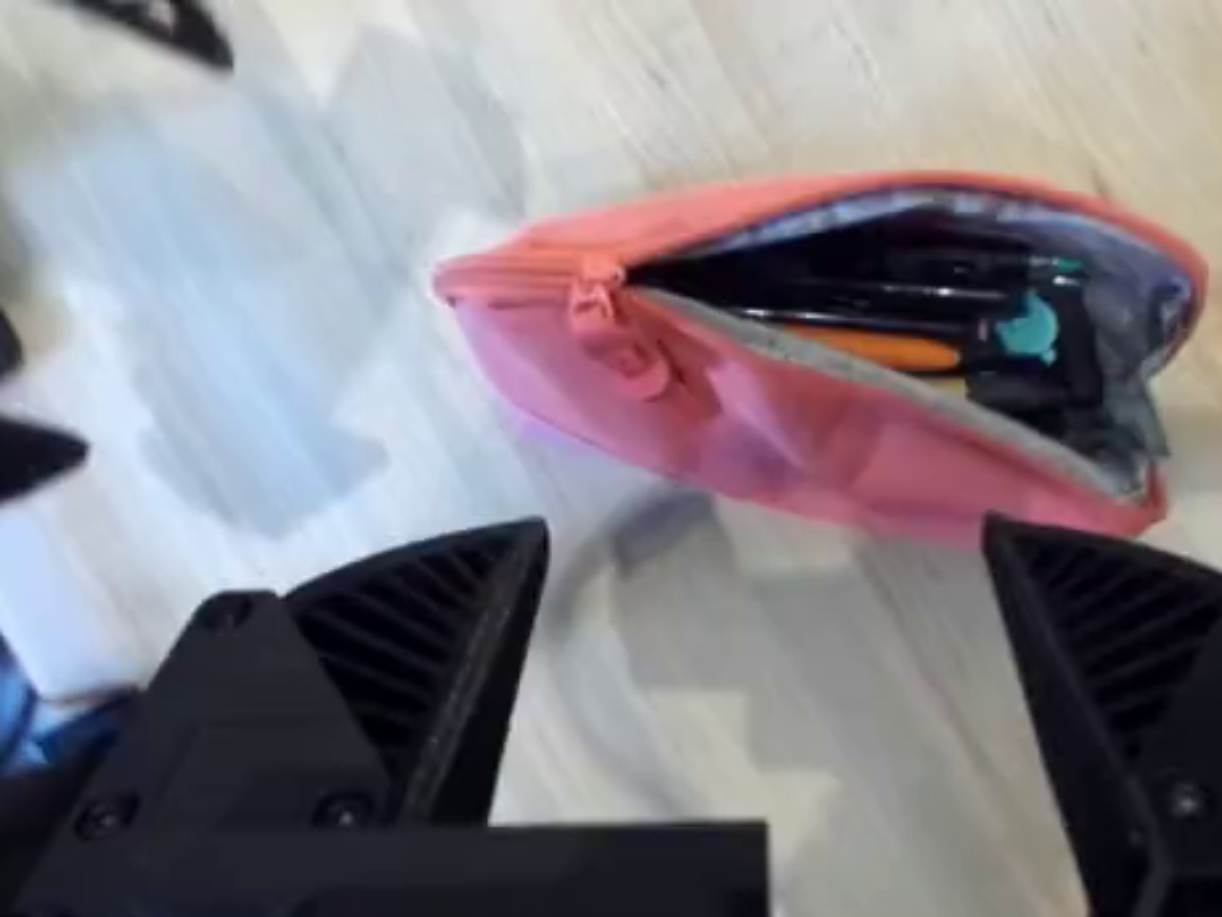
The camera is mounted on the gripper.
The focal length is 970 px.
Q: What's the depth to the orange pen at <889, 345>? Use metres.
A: Close to 0.297 m.
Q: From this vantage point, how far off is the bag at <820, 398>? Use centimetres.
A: It's 27.3 cm away.
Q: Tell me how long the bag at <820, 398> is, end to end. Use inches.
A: around 8.5 in
